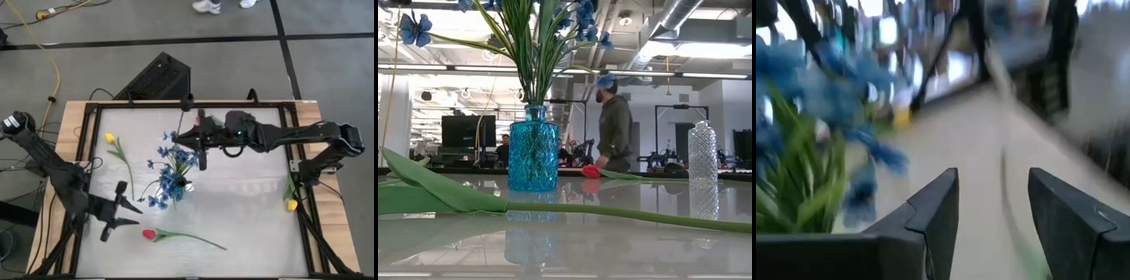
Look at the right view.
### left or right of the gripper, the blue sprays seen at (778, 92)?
Left.

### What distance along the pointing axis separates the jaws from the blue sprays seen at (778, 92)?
0.046 m.

